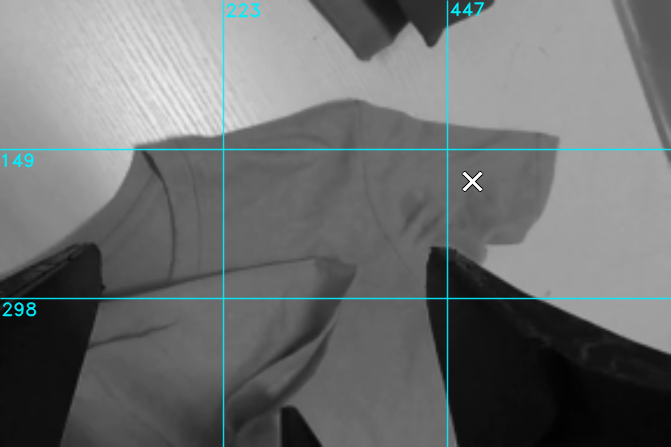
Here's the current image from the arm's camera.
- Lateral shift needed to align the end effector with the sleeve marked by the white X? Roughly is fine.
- 14 cm right
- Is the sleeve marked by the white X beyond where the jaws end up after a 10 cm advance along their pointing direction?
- Yes
